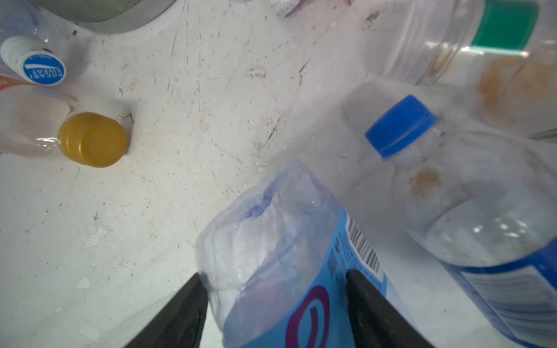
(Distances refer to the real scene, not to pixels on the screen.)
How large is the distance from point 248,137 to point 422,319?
16.9 centimetres

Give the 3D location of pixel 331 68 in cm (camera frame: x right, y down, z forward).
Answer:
(3.8, -7.2, 14.2)

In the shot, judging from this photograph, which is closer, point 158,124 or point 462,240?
point 462,240

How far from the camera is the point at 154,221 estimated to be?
17.8 centimetres

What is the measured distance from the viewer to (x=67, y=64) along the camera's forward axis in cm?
19.4

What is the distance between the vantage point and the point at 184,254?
0.565 feet

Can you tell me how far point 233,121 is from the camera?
0.159m

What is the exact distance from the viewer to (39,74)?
158 mm

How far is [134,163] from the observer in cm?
18.0

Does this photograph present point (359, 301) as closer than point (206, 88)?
Yes

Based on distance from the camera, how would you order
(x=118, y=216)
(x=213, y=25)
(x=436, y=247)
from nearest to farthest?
(x=436, y=247) < (x=213, y=25) < (x=118, y=216)

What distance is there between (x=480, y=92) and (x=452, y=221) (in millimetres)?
87

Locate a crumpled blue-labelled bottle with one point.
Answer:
[286, 241]

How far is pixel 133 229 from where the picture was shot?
7.20 inches

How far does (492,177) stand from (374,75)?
0.284ft

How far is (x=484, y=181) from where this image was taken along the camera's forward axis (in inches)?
3.34

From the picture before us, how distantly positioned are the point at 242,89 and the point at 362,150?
3.99 inches

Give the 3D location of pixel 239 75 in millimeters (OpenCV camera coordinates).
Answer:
(-31, -74, 157)
